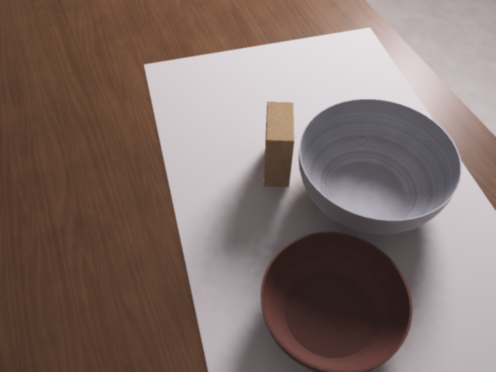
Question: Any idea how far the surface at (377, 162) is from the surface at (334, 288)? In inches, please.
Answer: 6 inches.

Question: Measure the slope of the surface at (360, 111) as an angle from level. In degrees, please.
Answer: 80 deg.

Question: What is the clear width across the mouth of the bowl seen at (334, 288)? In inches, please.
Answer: 5 inches.

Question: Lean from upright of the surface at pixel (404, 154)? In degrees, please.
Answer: 47 deg.

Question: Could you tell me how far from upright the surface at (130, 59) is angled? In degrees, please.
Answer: 90 deg.

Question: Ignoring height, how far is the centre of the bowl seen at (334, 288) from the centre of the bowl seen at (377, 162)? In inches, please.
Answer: 5 inches.

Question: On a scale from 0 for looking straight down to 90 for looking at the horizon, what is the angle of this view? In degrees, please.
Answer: 37 deg.

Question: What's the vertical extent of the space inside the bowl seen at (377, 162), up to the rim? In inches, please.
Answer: 2 inches.

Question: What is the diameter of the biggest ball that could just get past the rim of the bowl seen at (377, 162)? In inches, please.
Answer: 6 inches.

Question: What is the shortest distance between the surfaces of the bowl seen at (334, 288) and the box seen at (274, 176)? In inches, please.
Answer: 3 inches.

